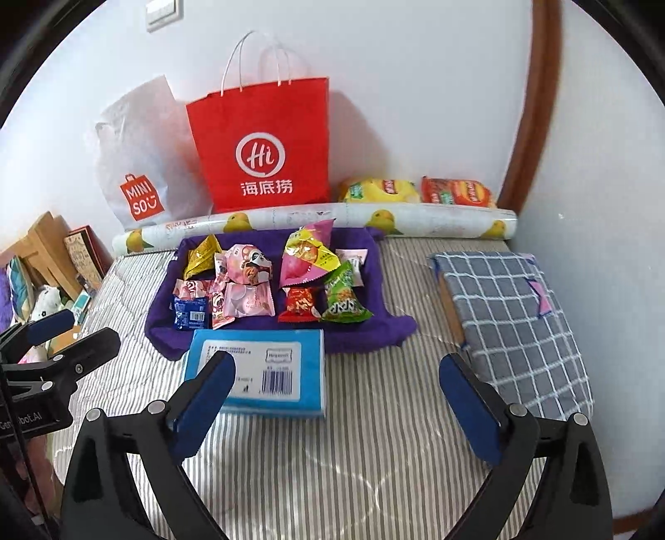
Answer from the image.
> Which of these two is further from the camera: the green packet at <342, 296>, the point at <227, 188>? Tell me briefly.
The farther one is the point at <227, 188>.
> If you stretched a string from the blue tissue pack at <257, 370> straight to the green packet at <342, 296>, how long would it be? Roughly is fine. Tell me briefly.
Roughly 14 cm.
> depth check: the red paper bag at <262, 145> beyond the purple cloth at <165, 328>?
Yes
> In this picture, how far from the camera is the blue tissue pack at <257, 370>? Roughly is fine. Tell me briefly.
Depth: 24 cm.
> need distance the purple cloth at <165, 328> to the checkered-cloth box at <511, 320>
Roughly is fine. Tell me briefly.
roughly 49 cm
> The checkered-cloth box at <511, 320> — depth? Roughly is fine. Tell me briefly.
The depth is 31 cm.
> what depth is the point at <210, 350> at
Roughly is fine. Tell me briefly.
25 cm.
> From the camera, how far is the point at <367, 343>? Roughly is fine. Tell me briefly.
About 29 cm from the camera.
